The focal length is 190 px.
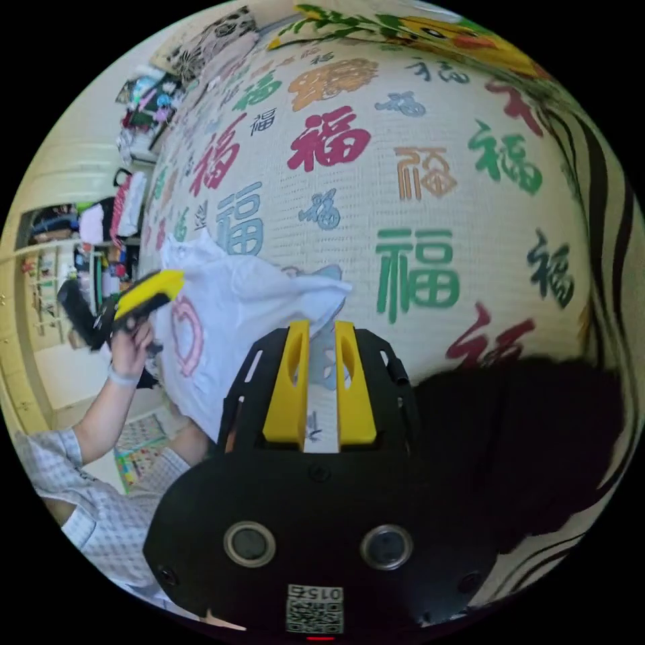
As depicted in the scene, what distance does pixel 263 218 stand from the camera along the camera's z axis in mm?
233

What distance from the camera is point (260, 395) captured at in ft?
0.237

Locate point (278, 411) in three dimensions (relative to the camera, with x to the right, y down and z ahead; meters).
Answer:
(-0.017, 0.032, 0.067)

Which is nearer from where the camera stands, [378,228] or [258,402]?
[258,402]

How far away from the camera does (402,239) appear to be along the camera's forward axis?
16.6 centimetres

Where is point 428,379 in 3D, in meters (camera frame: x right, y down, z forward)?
(0.108, 0.052, 0.174)

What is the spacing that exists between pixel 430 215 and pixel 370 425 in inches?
7.52

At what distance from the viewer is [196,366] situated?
0.356 meters

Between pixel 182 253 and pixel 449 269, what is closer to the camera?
pixel 449 269

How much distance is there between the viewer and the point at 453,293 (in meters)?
0.154

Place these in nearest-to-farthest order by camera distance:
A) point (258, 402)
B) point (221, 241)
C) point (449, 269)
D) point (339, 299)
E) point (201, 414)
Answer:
point (258, 402) < point (449, 269) < point (339, 299) < point (221, 241) < point (201, 414)

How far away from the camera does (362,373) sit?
0.082 m

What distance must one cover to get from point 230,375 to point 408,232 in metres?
0.321

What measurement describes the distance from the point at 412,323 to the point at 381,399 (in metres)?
0.129

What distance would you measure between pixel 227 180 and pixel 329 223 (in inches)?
9.67

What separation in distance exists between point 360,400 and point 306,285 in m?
0.169

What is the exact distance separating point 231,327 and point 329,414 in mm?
197

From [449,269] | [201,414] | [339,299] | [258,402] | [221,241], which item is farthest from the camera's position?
[201,414]

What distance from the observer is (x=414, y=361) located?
18.2 cm

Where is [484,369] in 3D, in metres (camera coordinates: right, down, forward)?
(0.159, 0.041, 0.143)

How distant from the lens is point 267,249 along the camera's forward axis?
0.238 meters

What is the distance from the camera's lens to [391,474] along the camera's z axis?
0.043 metres

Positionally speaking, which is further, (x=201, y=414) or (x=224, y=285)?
(x=201, y=414)
